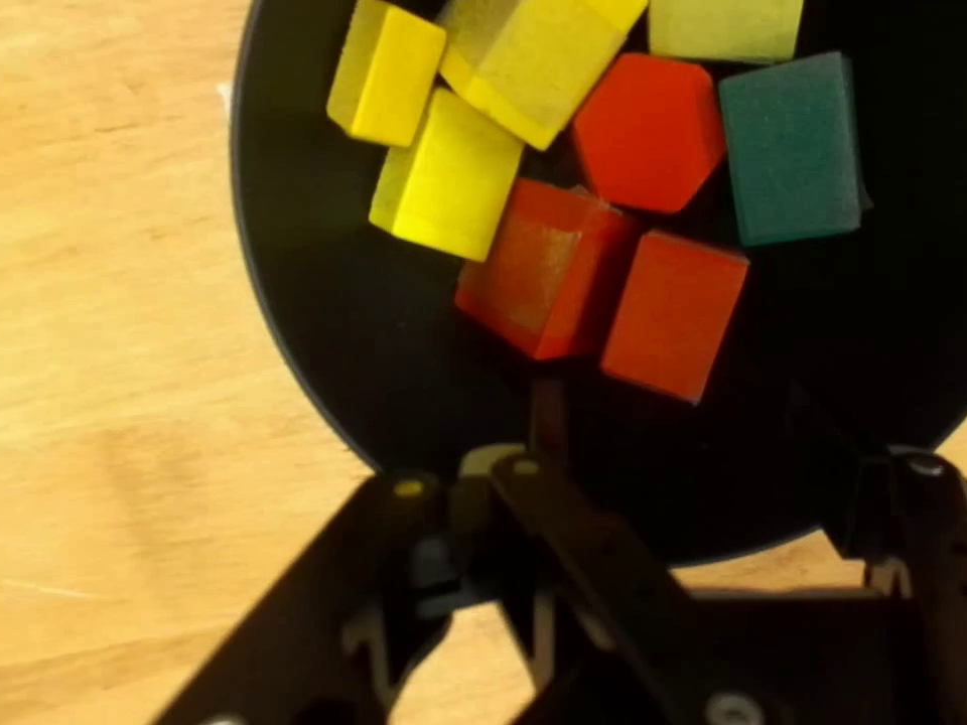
If this photo were printed across a two-page spread, which page would the red block at pixel (x=648, y=122) be on, right or left?
[A] right
[B] left
[A]
If crop_x is updated from the dark green block at pixel (x=787, y=102)'s center x to the yellow-green block at pixel (x=393, y=46)'s center x, does the crop move toward the left or right?
[A] left
[B] right
[A]
From the camera's view, which side of the yellow-green block at pixel (x=393, y=46) should you push, left or right, to slide it toward the red block at pixel (x=648, y=122)?
[A] right
[B] left
[B]
